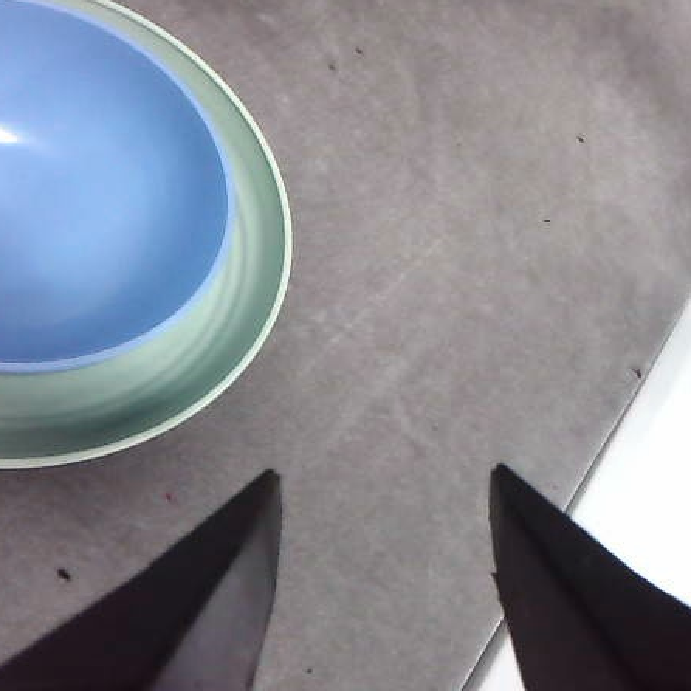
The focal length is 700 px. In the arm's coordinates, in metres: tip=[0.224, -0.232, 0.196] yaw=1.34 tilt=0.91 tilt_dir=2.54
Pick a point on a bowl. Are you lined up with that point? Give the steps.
Bowl: pixel (36, 180)
Going straight down, the gripper lands at: (194, 591)
Error right in the picture ≈ -0.083 m
Error up in the picture ≈ 0.144 m
Picture right, in the arm's axes = (cos(yaw), sin(yaw)) = (cos(1.34), sin(1.34)) = (0.229, 0.973)
Picture up, in the arm's axes = (-sin(yaw), cos(yaw)) = (-0.973, 0.229)
Move = error right · picture right + error up · picture up = -0.083 · (0.229, 0.973) + 0.144 · (-0.973, 0.229) = (-0.159, -0.048) m
Target = tip + move = (0.224, -0.232) + (-0.159, -0.048) = (0.065, -0.280) m
Length of the move = √((-0.159)² + (-0.048)²) = 0.166 m
Lined up (within 0.02 m)? 0.166 ≥ 0.02, so no
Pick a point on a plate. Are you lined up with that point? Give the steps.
Plate: pixel (257, 295)
Going straight down, the gripper lands at: (194, 591)
Error right in the picture ≈ 0.004 m
Error up in the picture ≈ 0.108 m
Picture right, in the arm's axes = (cos(yaw), sin(yaw)) = (cos(1.34), sin(1.34)) = (0.229, 0.973)
Picture up, in the arm's axes = (-sin(yaw), cos(yaw)) = (-0.973, 0.229)
Move = error right · picture right + error up · picture up = 0.004 · (0.229, 0.973) + 0.108 · (-0.973, 0.229) = (-0.104, 0.029) m
Target = tip + move = (0.224, -0.232) + (-0.104, 0.029) = (0.120, -0.203) m
Length of the move = √((-0.104)² + 0.029²) = 0.108 m
Lined up (within 0.02 m)? 0.108 ≥ 0.02, so no
